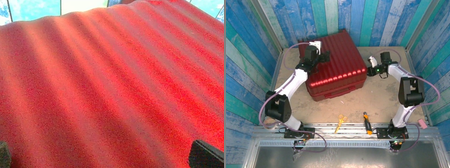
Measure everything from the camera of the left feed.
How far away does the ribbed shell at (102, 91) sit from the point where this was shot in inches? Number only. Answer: 5.2
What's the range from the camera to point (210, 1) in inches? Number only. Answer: 17.4
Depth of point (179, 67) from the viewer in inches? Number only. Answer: 6.4
